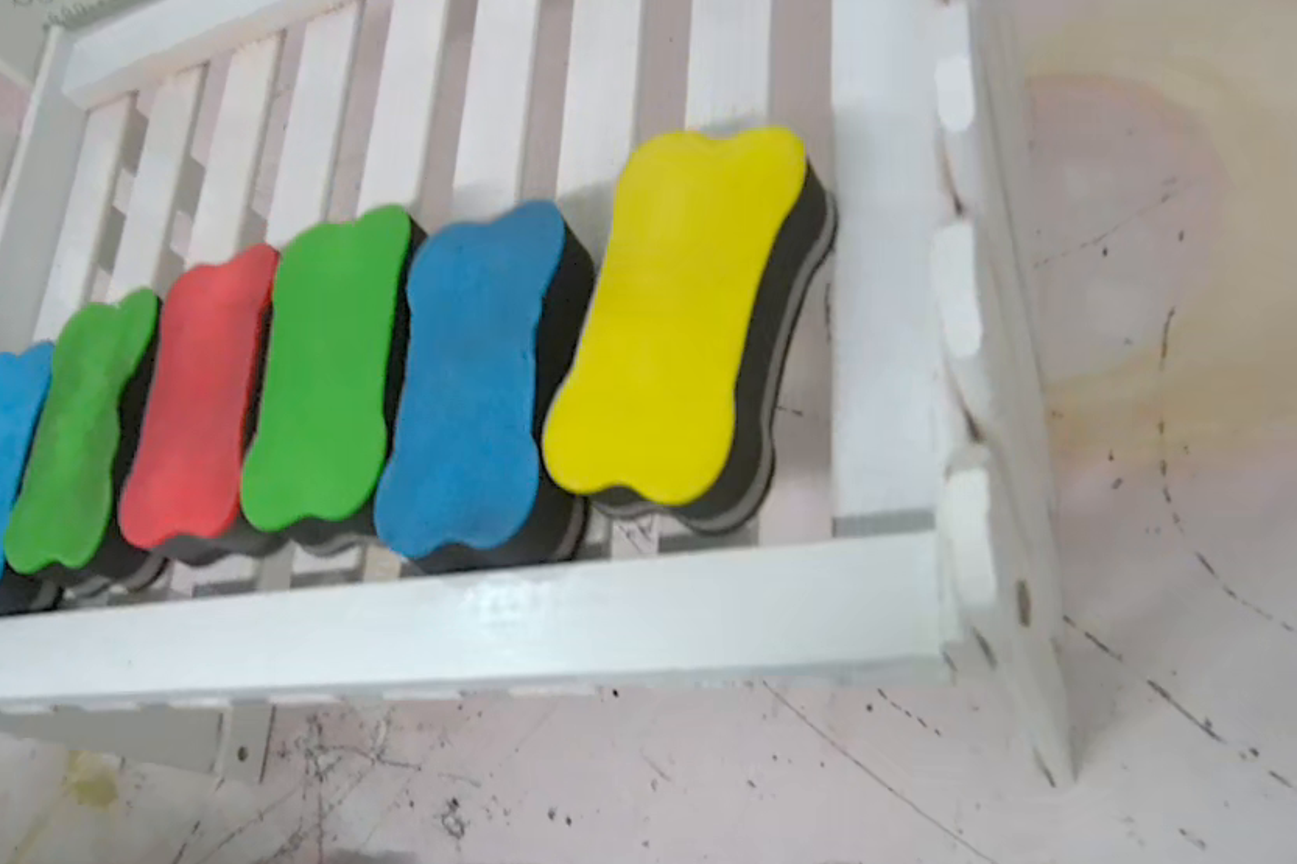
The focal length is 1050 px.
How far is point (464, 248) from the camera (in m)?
0.221
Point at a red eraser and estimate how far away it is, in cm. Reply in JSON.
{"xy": [193, 442], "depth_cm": 24.0}
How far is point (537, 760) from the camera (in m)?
0.352
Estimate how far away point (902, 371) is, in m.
0.187
